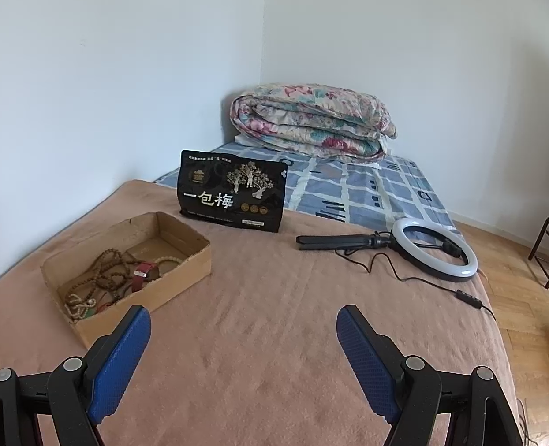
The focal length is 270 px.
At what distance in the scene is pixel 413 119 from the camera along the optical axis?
1395mm

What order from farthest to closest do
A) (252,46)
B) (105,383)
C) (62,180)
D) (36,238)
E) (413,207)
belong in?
1. (252,46)
2. (413,207)
3. (62,180)
4. (36,238)
5. (105,383)

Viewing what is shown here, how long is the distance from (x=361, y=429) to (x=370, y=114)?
3.541 feet

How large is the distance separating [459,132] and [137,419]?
188.7 cm

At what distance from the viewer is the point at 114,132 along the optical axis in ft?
2.009

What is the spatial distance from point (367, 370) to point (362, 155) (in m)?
1.180

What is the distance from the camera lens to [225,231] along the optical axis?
22.58 inches

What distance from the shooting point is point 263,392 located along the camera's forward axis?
0.915ft

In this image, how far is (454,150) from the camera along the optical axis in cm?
139.0

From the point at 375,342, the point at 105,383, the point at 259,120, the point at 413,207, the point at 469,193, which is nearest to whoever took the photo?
the point at 105,383

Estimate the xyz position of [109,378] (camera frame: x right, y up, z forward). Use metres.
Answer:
(-0.052, -0.050, 0.065)

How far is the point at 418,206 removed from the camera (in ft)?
2.886

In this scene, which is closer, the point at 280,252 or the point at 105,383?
the point at 105,383

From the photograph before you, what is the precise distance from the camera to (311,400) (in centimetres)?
27.3

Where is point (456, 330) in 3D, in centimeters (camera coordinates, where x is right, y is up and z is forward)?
(33.1, -18.3, 37.6)

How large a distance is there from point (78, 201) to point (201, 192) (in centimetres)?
32.6

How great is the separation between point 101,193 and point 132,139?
18.7cm

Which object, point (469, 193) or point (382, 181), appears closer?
point (382, 181)

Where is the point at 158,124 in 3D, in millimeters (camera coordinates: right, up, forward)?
(-369, 324, 782)

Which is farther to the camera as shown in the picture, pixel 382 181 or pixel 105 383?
pixel 382 181

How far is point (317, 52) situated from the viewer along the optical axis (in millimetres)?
1366

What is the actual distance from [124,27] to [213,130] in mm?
666

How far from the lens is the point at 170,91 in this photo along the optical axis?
795 millimetres
